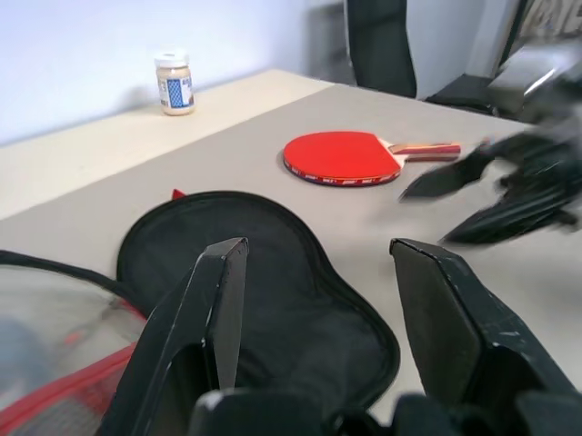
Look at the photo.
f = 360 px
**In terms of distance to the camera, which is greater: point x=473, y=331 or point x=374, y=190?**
point x=374, y=190

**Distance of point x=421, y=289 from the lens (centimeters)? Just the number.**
8.5

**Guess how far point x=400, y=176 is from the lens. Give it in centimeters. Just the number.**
50.1

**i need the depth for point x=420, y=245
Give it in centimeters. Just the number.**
9.2

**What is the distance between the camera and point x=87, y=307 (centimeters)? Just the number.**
26.9

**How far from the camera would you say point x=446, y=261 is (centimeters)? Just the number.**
7.8

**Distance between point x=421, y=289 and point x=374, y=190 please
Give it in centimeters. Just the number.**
39.3

